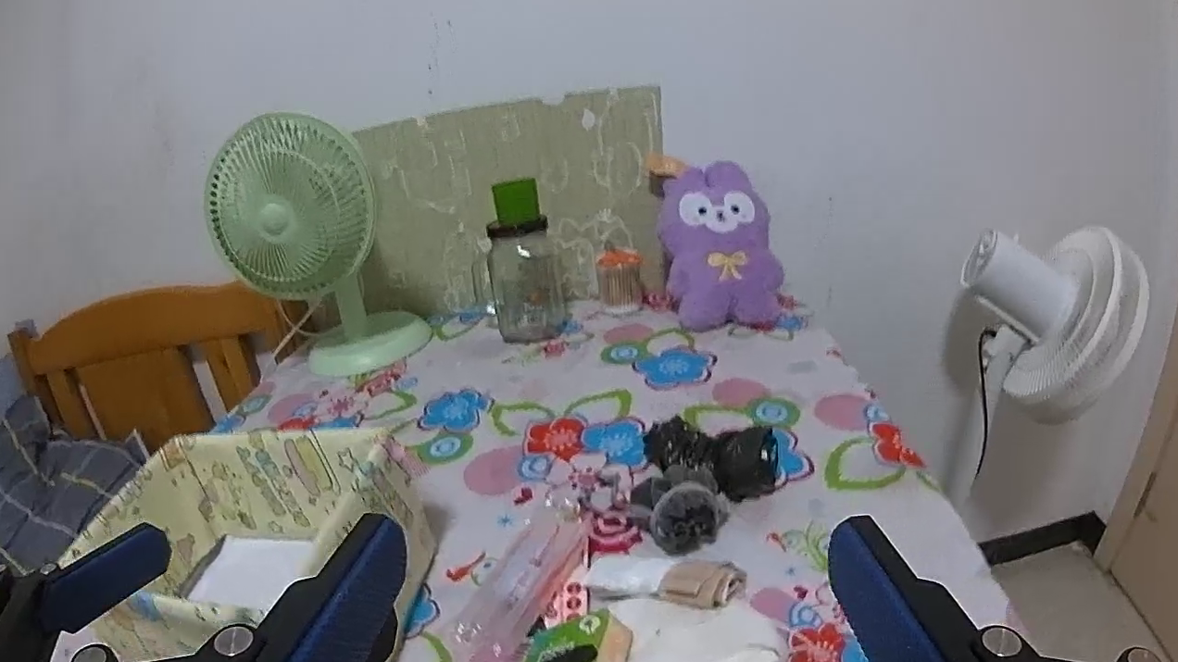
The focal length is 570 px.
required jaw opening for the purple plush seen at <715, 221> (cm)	12
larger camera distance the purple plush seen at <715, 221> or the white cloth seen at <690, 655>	purple plush
